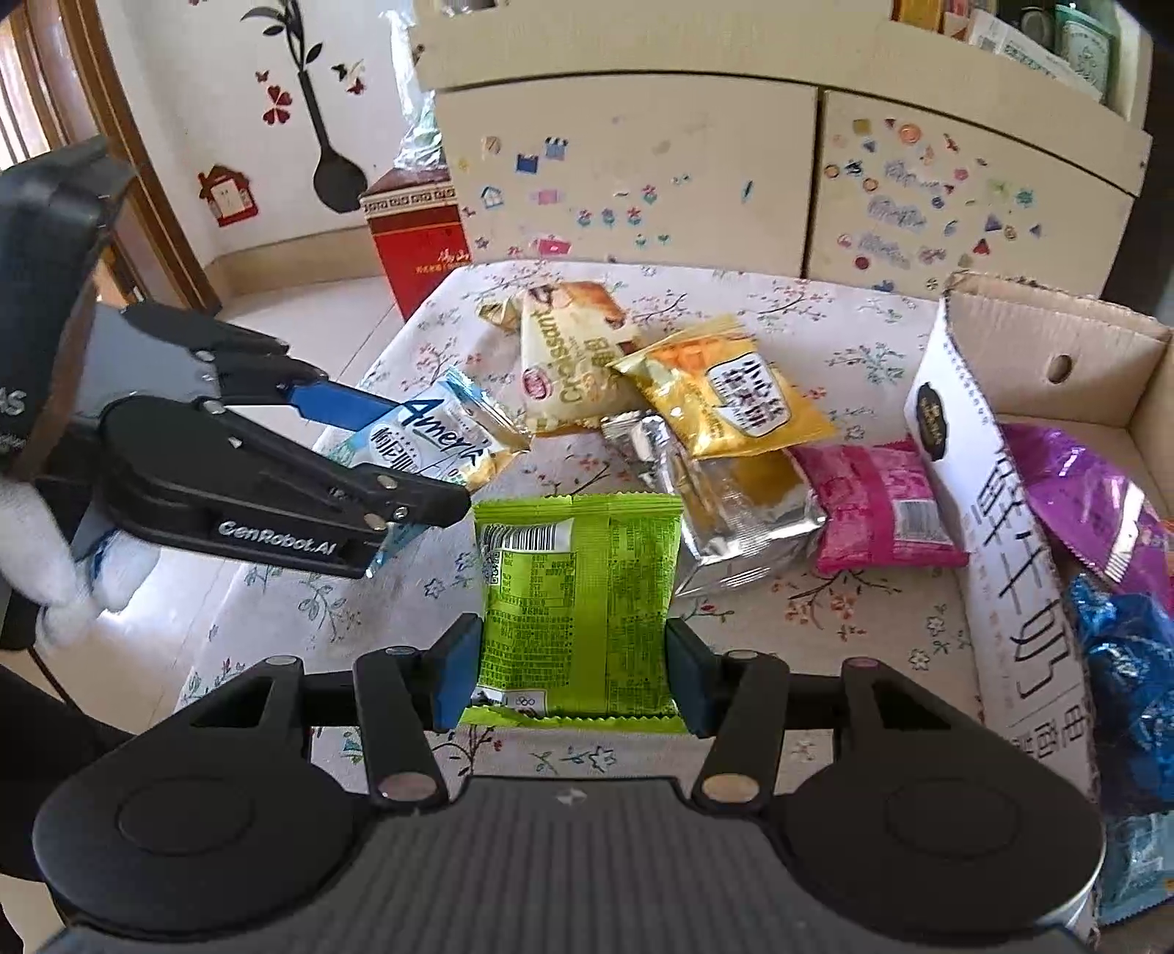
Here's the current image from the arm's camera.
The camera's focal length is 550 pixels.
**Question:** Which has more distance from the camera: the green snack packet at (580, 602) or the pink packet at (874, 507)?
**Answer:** The pink packet.

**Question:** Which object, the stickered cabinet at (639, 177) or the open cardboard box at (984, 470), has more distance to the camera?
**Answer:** The stickered cabinet.

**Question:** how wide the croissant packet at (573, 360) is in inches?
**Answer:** 2.1 inches.

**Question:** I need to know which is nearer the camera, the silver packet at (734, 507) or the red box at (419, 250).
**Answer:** The silver packet.

